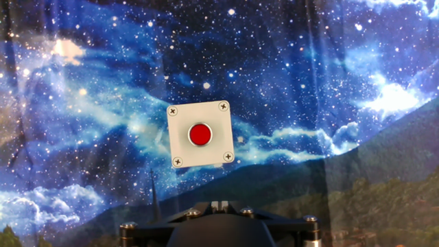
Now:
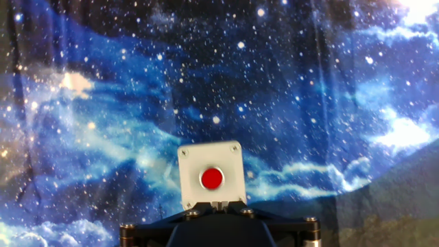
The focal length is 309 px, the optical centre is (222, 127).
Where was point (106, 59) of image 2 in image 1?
[97, 26]
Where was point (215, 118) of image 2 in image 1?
[205, 84]
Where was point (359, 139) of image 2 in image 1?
[348, 104]
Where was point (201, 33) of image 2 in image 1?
[191, 0]
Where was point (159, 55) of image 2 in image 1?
[150, 22]
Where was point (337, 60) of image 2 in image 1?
[326, 27]
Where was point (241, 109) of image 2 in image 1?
[231, 75]
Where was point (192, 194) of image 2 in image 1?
[181, 151]
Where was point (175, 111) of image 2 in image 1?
[166, 77]
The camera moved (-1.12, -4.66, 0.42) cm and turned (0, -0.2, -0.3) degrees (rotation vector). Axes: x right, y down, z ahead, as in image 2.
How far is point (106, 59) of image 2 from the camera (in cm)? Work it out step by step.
In image 1: (97, 26)
Lens distortion: small
With the camera's turn undone = (97, 26) rotated by (0, 0.2, 0.3) degrees = (99, 25)
Shift in y = 25 - 59 = -34 px
Pixels from centre = 25 - 127 = -102 px
Depth = (focal length * move down - pixels from centre * move ahead) / shift = (309 * (-4.66) - (-102) * 0.42) / (-34) = (-1439.94 - (-42.84)) / (-34) = -1397.1 / (-34) = 41.1 cm
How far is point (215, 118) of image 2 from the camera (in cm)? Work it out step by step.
In image 1: (205, 84)
Lens distortion: small
With the camera's turn undone = (205, 84) rotated by (0, 0.2, 0.3) degrees = (206, 84)
Shift in y = 84 - 118 = -34 px
Pixels from centre = 84 - 127 = -43 px
Depth = (focal length * move down - pixels from centre * move ahead) / shift = (309 * (-4.66) - (-43) * 0.42) / (-34) = (-1439.94 - (-18.06)) / (-34) = -1421.88 / (-34) = 41.8 cm
